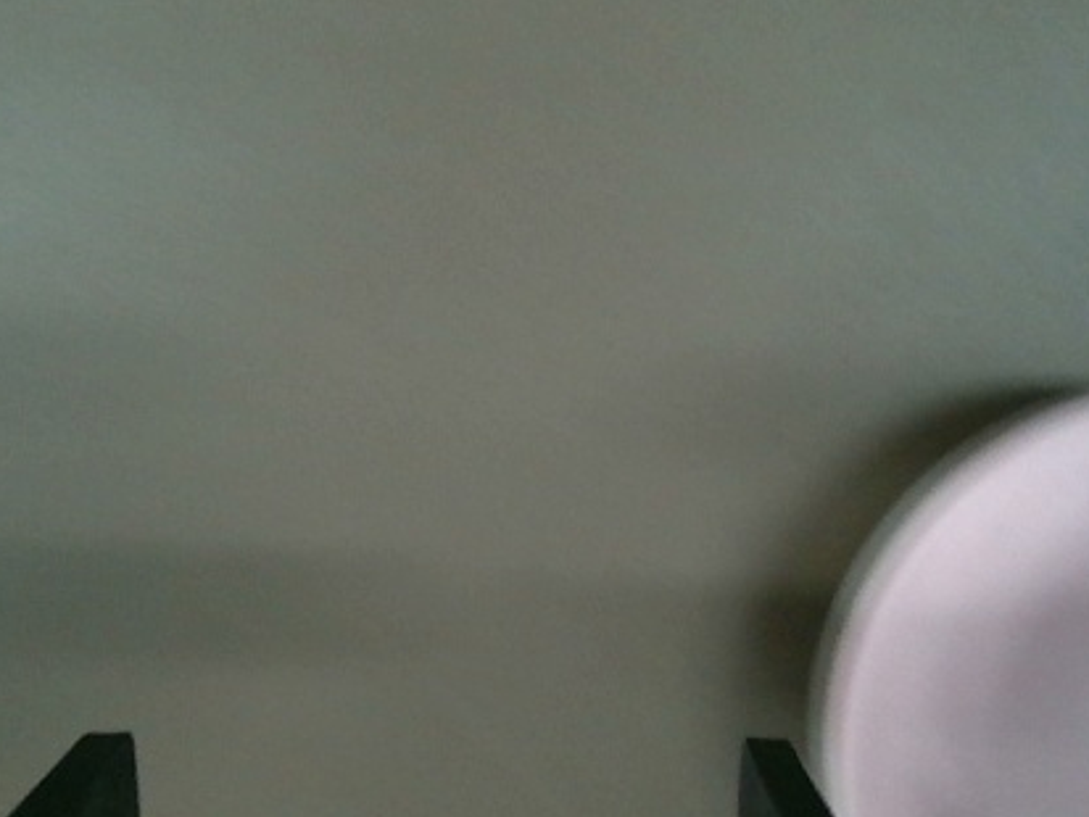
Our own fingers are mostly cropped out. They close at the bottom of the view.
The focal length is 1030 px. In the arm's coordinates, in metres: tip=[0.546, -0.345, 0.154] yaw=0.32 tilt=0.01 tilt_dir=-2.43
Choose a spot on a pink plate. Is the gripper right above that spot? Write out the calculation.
Pink plate: pixel (1077, 718)
Going straight down, the gripper lands at: (473, 569)
Error right in the picture ≈ 0.180 m
Error up in the picture ≈ -0.047 m
Picture right, in the arm's axes = (cos(yaw), sin(yaw)) = (cos(0.32), sin(0.32)) = (0.949, 0.315)
Picture up, in the arm's axes = (-sin(yaw), cos(yaw)) = (-0.315, 0.949)
Move = error right * picture right + error up * picture up = 0.180 * (0.949, 0.315) + (-0.047) * (-0.315, 0.949) = (0.186, 0.012) m
Target = tip + move = (0.546, -0.345) + (0.186, 0.012) = (0.732, -0.333) m
Length of the move = sqrt(0.186^2 + 0.012^2) = 0.186 m
Lined up (within 0.02 m)? 0.186 >= 0.02, so no
